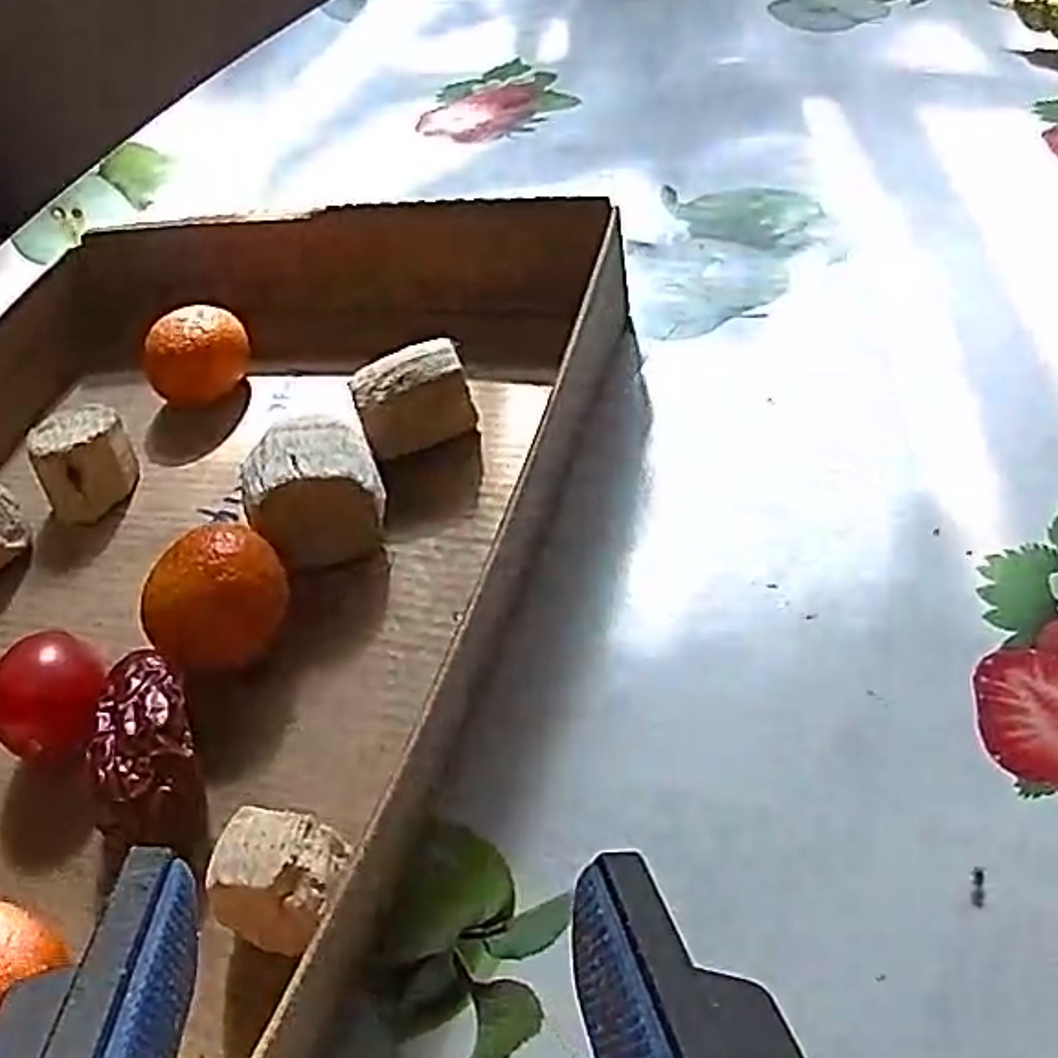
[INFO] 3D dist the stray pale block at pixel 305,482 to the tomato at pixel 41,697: 0.078 m
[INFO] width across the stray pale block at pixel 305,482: 0.033 m
